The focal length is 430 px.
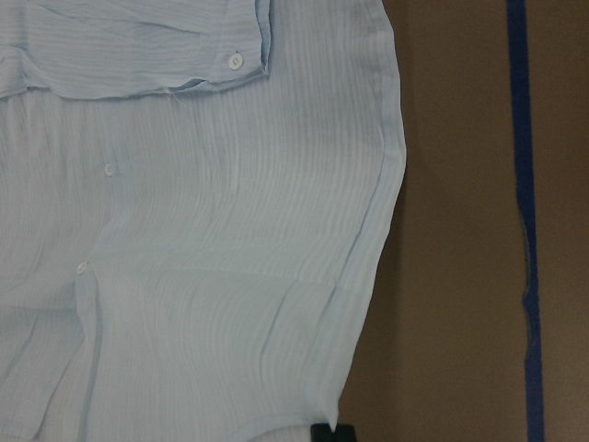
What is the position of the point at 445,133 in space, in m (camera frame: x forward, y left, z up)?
(0.273, -0.096, 0.055)

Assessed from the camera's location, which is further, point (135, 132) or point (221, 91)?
point (135, 132)

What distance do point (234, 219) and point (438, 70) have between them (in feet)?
0.638

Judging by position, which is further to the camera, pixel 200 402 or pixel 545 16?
pixel 200 402

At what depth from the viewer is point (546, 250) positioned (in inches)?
10.15

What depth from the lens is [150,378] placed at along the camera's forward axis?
339mm

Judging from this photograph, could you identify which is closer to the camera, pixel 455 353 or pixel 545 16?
pixel 545 16

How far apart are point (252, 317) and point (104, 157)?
0.820 ft

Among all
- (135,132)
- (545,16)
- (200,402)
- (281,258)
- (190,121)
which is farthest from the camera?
(135,132)

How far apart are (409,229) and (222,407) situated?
0.169 meters

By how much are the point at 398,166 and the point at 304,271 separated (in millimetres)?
98

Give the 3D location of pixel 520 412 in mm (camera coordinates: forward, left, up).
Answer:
(282, -149, -128)

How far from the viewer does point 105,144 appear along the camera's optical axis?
1.384 ft

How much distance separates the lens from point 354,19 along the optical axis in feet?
0.934

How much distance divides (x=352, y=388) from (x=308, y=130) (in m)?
0.205

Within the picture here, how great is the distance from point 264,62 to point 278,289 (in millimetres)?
170

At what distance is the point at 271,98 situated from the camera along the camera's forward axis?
32.5 centimetres

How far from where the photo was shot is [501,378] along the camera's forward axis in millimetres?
284

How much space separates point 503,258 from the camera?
0.885ft

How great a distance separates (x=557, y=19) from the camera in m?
0.234

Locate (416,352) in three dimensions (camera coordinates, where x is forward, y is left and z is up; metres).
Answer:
(0.309, -0.088, -0.096)

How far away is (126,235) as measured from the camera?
16.94 inches

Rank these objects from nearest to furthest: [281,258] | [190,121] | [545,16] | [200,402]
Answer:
[545,16], [200,402], [281,258], [190,121]
